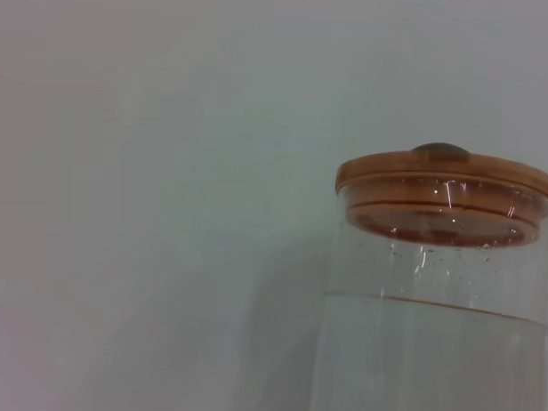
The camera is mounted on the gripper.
(1) Next: the wooden lid at (444, 195) or the spot at (397, 84), which is closer to the camera?
Solution: the wooden lid at (444, 195)
(2) Next: the spot at (39, 131) or the spot at (411, 192), which is closer to the camera?
Solution: the spot at (411, 192)
(3) Next: the spot at (124, 348) or the spot at (237, 52), which is closer to the camera?
Solution: the spot at (124, 348)
(4) What is the Euclidean distance between the spot at (237, 52) and the wooden lid at (444, 195)?
Solution: 26.2 centimetres
(5) Depth estimate for the spot at (21, 208), please.
Solution: 44.7 centimetres
(6) Check whether the distance from the camera to the spot at (296, 261) is below 26 centimetres.
Solution: no
